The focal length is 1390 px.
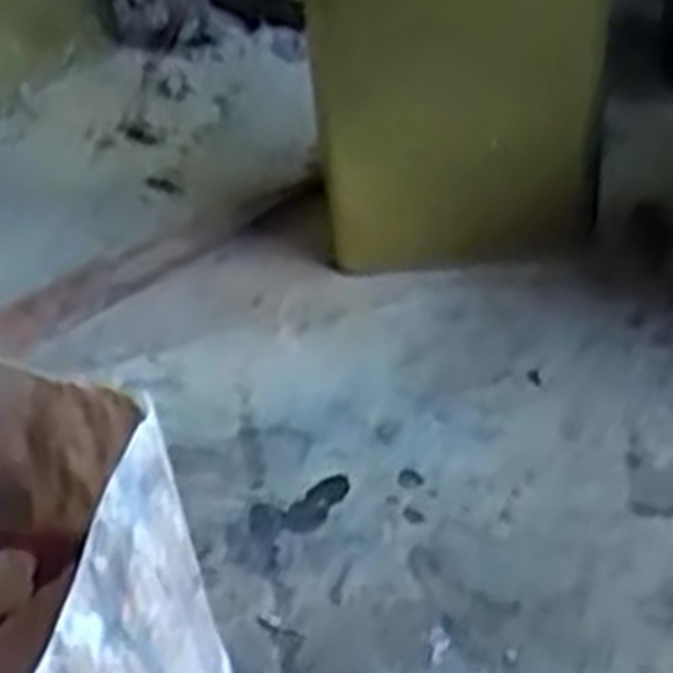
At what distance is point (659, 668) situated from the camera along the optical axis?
633mm

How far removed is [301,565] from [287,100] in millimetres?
444

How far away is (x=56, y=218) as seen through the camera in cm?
94.0

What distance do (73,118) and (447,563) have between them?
493 mm

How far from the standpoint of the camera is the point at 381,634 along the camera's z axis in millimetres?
658

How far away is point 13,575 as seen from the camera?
22.05 inches

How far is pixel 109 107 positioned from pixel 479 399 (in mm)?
410

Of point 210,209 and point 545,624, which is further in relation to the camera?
point 210,209

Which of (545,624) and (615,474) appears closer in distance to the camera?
(545,624)

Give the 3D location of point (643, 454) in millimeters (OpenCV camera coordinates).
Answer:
(163, 63, 732)

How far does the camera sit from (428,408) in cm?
77.2

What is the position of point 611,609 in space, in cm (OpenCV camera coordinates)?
(13.3, 13.2, 66.3)

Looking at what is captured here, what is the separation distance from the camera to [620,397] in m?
0.770

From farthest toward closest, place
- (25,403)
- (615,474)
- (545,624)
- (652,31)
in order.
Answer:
(652,31) → (615,474) → (545,624) → (25,403)

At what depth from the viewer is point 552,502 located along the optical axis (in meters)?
0.720

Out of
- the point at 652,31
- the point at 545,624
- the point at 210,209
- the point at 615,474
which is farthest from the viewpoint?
the point at 652,31

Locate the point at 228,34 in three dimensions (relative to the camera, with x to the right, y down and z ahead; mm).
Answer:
(-84, -233, 1095)

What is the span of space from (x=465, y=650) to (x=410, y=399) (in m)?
0.174

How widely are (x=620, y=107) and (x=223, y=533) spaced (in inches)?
16.73

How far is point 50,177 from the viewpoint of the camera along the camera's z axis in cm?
97.2

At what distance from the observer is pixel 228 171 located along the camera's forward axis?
952 mm

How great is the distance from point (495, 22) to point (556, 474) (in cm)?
24.5
